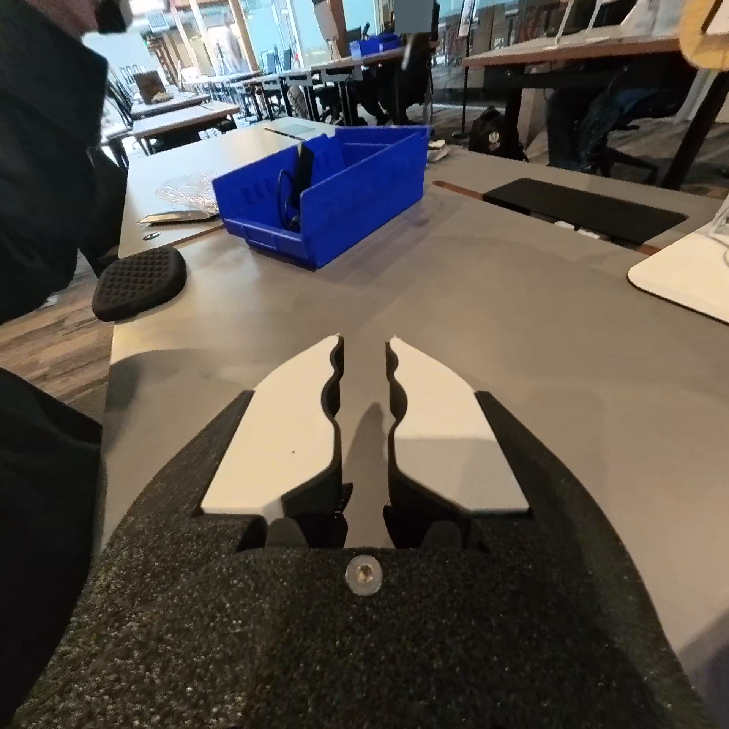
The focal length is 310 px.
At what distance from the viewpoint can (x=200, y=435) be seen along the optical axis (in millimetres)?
78

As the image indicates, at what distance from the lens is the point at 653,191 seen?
0.44m

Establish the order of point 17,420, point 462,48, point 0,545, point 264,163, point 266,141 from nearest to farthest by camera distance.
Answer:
point 0,545
point 17,420
point 264,163
point 266,141
point 462,48

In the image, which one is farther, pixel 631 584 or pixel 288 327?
pixel 288 327

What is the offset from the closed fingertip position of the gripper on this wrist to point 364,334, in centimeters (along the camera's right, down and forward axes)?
(0.0, -2.2, 18.1)

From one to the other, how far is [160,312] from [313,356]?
0.41 m

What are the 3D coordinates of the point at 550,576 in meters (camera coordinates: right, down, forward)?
(0.032, 0.036, 0.052)

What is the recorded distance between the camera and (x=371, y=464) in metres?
0.22

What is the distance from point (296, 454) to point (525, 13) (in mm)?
5274

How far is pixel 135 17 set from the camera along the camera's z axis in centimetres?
447.4

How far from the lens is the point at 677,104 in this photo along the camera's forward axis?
163.2cm

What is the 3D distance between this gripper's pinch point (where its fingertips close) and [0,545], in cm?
23.8

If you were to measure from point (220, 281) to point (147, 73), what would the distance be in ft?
16.76

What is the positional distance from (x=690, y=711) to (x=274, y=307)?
1.300 ft

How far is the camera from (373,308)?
1.153ft

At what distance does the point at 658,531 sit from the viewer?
0.17 metres

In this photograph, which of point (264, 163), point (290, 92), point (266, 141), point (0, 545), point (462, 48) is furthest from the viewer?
point (290, 92)

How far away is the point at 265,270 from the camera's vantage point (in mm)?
457

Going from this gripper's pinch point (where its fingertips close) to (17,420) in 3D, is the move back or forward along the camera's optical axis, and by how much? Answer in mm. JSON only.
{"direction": "forward", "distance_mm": 82}

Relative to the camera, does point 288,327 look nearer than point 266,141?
Yes

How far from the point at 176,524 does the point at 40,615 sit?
220 millimetres

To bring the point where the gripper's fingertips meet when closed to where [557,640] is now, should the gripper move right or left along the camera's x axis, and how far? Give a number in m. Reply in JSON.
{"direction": "right", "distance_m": 0.027}

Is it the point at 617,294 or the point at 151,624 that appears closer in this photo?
the point at 151,624

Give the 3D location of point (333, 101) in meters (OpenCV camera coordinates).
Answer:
(-0.388, -3.255, 3.792)

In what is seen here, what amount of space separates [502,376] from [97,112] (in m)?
0.45

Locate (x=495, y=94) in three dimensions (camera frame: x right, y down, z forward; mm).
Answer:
(1622, -3345, 3793)

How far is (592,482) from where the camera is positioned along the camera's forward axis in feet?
0.63
